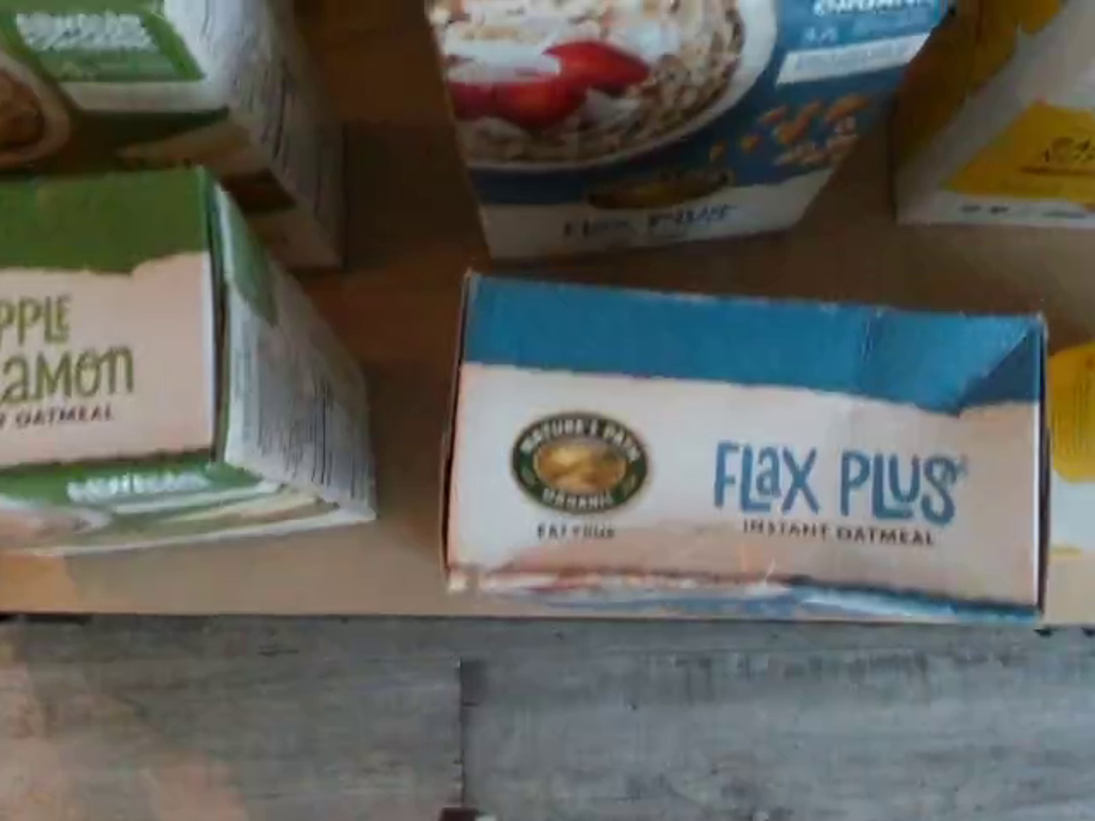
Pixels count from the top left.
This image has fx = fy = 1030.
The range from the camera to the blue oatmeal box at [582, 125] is 29 centimeters.
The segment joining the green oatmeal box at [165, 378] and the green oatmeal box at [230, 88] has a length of 10 centimeters.
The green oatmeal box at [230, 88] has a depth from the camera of 27 centimeters.
